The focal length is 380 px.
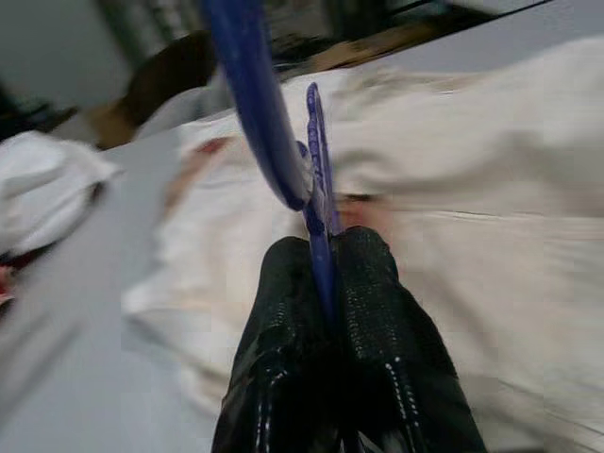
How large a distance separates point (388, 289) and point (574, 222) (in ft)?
0.61

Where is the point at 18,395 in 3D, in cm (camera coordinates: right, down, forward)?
(-17.2, 10.5, 23.1)

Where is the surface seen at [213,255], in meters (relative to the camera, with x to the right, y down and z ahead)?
(-0.062, 0.023, 0.268)

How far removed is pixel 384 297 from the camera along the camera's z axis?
0.07 m

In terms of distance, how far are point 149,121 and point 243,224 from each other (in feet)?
1.75

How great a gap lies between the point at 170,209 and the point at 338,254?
28.9 cm

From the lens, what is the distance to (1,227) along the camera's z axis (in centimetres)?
40.8

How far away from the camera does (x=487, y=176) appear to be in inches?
9.09

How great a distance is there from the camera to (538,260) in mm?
197

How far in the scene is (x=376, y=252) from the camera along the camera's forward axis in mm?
78

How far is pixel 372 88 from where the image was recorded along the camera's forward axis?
1.314 ft

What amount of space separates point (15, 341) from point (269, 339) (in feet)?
0.96

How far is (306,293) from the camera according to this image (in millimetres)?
70

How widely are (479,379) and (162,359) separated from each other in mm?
180

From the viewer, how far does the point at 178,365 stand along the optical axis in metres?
0.23

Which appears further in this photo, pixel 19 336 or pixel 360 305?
pixel 19 336

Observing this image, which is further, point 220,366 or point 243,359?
point 220,366

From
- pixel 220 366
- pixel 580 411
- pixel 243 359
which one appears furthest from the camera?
pixel 220 366

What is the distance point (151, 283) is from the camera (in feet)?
0.87

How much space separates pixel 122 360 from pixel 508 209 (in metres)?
0.25

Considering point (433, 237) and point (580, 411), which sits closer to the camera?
point (580, 411)

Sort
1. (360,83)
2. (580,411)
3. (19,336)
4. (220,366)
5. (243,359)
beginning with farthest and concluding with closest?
(360,83) → (19,336) → (220,366) → (580,411) → (243,359)

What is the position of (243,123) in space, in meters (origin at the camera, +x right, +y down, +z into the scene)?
(-0.009, -0.015, 0.057)
